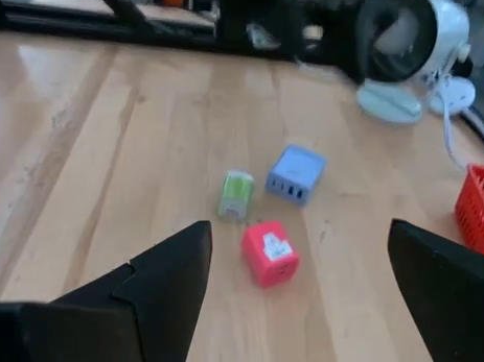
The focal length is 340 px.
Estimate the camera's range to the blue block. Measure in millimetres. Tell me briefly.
Estimated at 328 millimetres.
